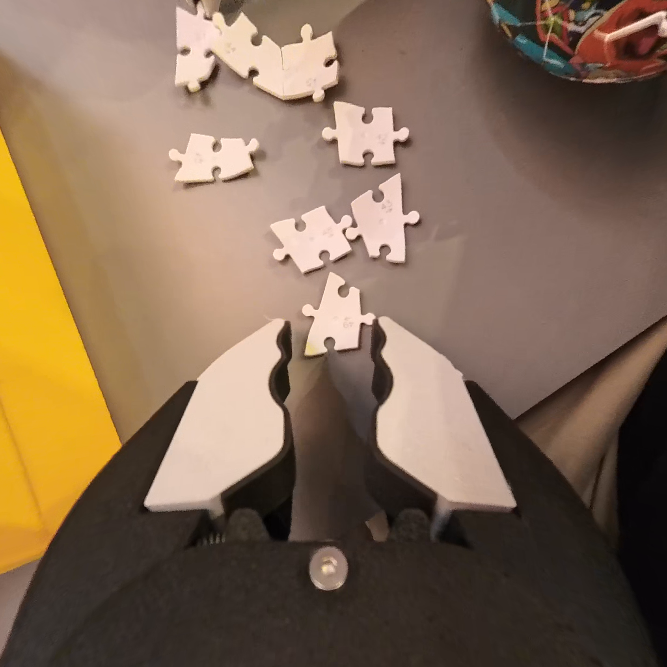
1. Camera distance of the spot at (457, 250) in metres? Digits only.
0.149
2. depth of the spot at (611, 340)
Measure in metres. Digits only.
0.140
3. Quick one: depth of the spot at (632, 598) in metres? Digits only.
0.048
